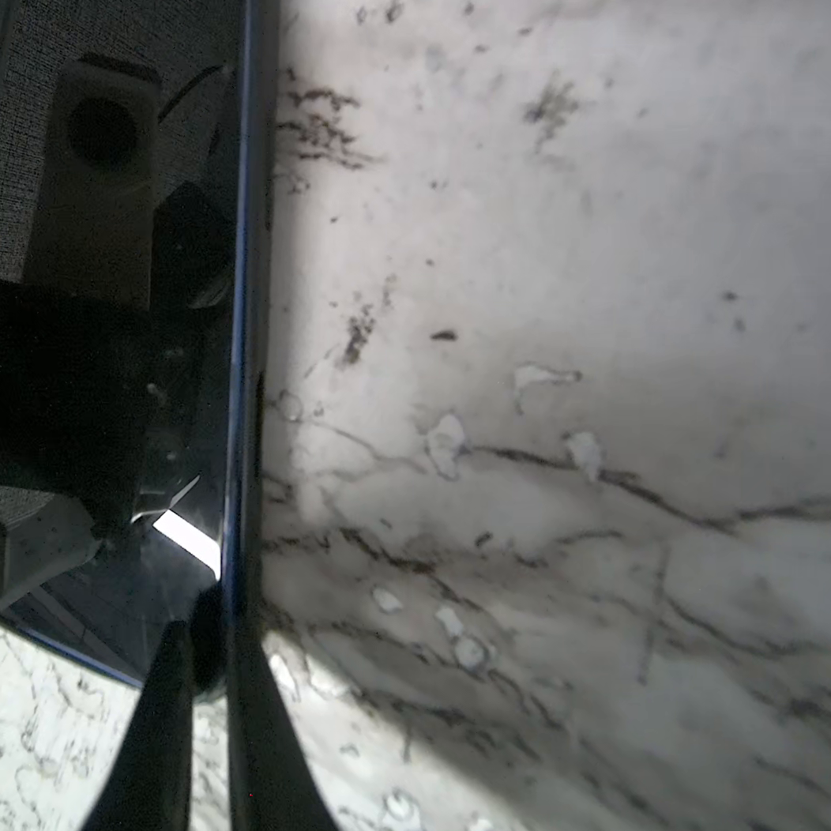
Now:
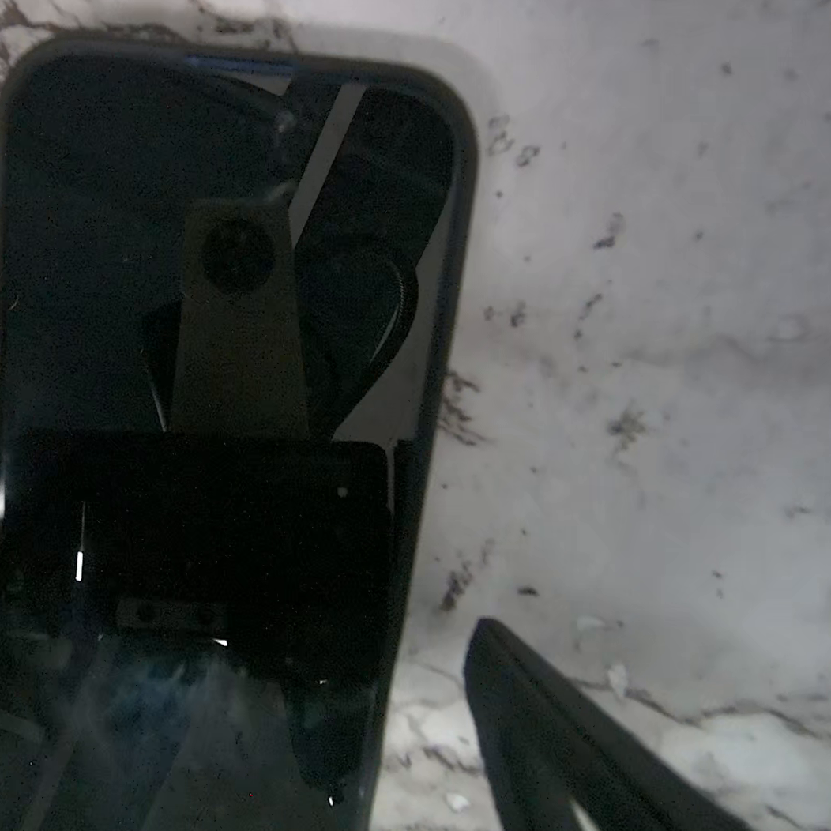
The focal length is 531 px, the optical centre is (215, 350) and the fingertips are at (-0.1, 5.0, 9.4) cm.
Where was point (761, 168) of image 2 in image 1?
out of view
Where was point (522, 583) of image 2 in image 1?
[436, 326]
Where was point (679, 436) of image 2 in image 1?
[633, 105]
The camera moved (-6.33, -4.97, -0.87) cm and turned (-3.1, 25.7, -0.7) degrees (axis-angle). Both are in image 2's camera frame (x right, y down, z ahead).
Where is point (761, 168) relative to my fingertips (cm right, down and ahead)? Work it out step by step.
Match in image 1: out of view, so can't triangulate
Depth by eye ≈ 8.9 cm
Right of the camera ≈ 9.2 cm
Down from the camera ≈ -2.9 cm
Offset = (right, down, depth) - fingertips = (9.2, -2.9, 8.9) - (-0.1, 5.0, 9.4) = (9.3, -7.9, -0.5) cm
Between the fingers? no
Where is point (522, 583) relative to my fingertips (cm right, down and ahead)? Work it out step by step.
Match in image 1: (436, 326)
Lens distortion: small
Without the rotation = (436, 326) rotated by (3.1, -25.7, 0.7) degrees = (187, 301)
Disparity in x = 187 - 522 = -335 px
Pixels from centre = 187 - 215 = -28 px
Depth = (focal length × move right - pixels from centre × move ahead) / disparity = (531 × (-6.33) - (-28) × (-0.87)) / (-335) = (-3361.23 - 24.36) / (-335) = -3385.59 / (-335) = 10.1 cm
Right of the camera ≈ 5.9 cm
Down from the camera ≈ 4.2 cm
Offset = (right, down, depth) - fingertips = (5.9, 4.2, 10.1) - (-0.1, 5.0, 9.4) = (6.0, -0.8, 0.7) cm
Between the fingers? no
